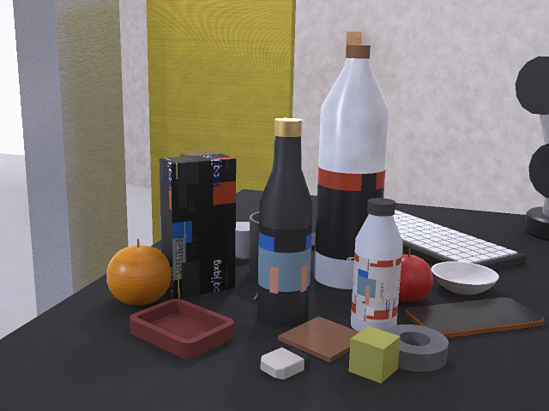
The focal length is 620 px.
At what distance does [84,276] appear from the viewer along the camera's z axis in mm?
2023

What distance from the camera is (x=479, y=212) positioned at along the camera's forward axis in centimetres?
122.0

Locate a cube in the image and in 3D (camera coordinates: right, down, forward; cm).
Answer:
(374, 354), at (9.5, 14.1, 59.1)

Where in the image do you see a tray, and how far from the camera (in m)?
[183,325], 0.696 m

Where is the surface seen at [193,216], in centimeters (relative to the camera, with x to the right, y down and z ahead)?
(-9.9, 1.3, 76.0)

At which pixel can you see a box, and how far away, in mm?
[198, 223], 766 mm

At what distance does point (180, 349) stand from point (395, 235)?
0.257 metres

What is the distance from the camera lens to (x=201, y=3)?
2.341 m

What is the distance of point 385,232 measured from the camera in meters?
0.668

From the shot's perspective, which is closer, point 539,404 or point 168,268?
point 539,404

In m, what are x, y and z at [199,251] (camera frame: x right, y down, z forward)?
(-0.093, 0.057, 0.776)

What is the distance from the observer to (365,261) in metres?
0.676

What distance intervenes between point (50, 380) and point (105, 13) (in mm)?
1649

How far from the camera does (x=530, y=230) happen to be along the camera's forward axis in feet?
3.529

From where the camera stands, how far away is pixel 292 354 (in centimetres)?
61.7

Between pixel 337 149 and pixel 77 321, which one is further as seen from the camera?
pixel 337 149

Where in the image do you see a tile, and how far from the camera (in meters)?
[320, 338], 0.669 meters

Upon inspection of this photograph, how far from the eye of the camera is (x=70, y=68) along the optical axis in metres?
1.848

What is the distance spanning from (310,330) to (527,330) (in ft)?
0.819

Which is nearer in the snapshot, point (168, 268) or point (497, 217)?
point (168, 268)

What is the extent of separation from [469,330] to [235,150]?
182.0 cm
